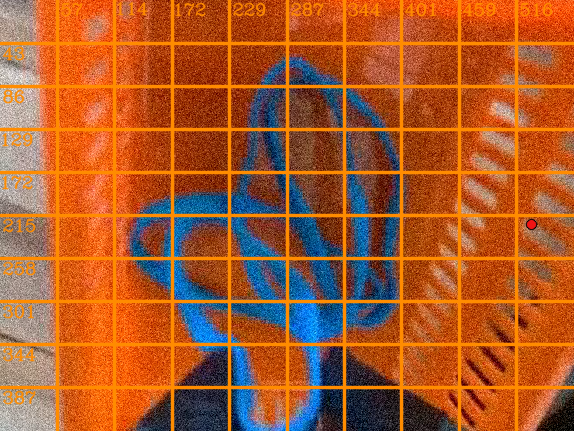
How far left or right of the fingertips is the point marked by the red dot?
About 6.1 cm right, I think.
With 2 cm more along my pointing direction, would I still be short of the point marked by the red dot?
yes
